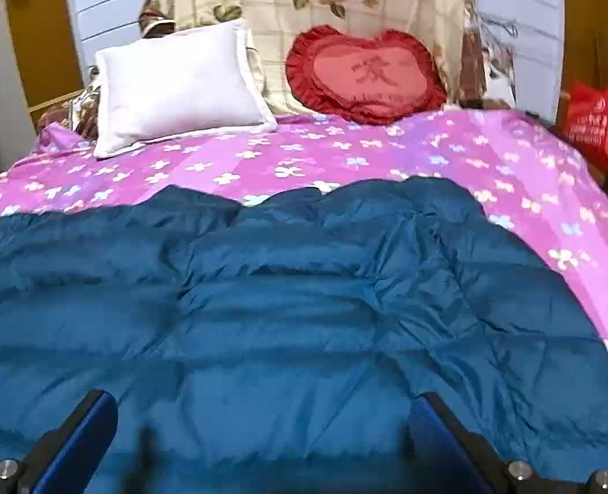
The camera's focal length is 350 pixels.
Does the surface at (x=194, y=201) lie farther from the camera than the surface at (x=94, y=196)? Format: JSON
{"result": false}
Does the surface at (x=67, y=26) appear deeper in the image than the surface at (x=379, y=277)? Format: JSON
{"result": true}
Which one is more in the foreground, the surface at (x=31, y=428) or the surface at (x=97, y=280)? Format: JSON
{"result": "surface at (x=31, y=428)"}
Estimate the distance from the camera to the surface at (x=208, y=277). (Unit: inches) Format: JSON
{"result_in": 7.6}
